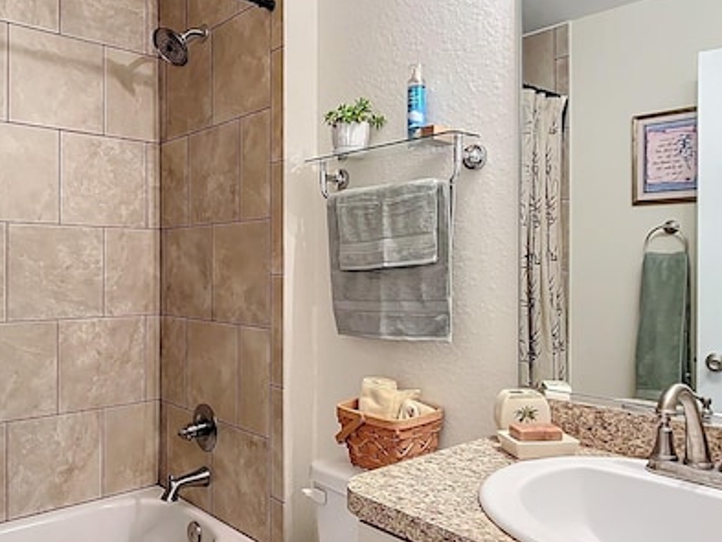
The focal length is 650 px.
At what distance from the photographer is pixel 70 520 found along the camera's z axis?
6.87 ft

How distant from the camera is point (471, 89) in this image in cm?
153

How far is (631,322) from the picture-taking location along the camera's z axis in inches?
51.7

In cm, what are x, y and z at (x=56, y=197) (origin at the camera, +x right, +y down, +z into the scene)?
(-103, -25, 208)

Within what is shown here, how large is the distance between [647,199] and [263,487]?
4.30 feet

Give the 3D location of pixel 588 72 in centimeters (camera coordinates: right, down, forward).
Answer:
(46, -41, 137)

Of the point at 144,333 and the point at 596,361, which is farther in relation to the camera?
the point at 144,333

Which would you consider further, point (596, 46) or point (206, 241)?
point (206, 241)

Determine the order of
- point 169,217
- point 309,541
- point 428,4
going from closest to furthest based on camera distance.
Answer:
1. point 428,4
2. point 309,541
3. point 169,217

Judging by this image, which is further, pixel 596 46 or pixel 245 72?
pixel 245 72

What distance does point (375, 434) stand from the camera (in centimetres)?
155

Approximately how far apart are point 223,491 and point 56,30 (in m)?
1.64

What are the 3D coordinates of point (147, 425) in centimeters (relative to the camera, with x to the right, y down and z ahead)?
(-80, 58, 235)

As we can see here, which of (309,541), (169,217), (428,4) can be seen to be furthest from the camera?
(169,217)

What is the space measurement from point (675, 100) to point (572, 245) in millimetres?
331

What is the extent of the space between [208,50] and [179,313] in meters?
0.92

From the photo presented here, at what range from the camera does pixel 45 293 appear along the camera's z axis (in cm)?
206

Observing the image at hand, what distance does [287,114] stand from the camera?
1.86 meters

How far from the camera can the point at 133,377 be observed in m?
2.30

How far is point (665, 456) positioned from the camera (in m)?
1.13

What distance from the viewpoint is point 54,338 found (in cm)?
209

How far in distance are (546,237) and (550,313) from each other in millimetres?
160

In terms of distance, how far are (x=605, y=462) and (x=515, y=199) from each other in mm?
567
